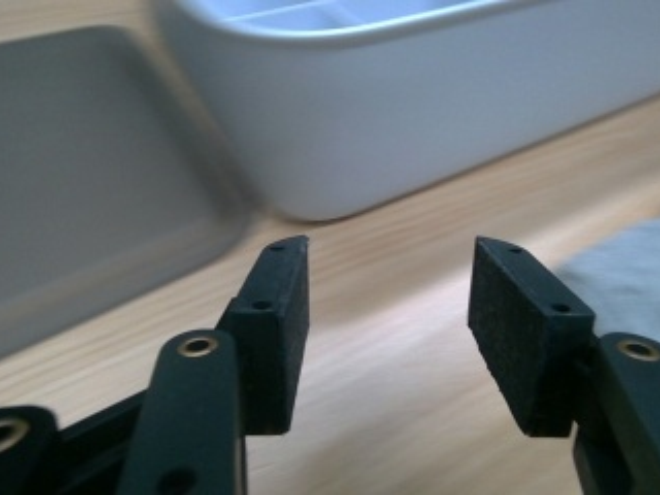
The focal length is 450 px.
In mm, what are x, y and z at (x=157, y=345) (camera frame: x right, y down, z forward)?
(-55, 32, 147)

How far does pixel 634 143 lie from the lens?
0.226 meters

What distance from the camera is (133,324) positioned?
152mm

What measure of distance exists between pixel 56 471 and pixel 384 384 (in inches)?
3.78

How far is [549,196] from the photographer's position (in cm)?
19.7

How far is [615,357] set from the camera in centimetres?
6.2

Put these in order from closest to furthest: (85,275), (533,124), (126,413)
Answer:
1. (126,413)
2. (85,275)
3. (533,124)

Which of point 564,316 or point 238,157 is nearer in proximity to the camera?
point 564,316

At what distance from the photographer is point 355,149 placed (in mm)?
154

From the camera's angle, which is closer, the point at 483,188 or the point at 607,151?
the point at 483,188

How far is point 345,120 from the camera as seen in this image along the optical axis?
0.145 metres

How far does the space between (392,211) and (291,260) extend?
0.104 meters

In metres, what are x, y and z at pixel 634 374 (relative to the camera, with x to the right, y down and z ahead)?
(0.041, 0.017, 0.059)

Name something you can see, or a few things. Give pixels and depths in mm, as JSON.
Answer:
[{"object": "mat", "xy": [44, 176], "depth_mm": 199}]

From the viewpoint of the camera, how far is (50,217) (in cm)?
18.3

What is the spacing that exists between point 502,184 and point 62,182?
0.636 feet

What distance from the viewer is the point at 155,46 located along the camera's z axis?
281 millimetres

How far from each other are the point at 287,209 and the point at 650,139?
0.196 metres
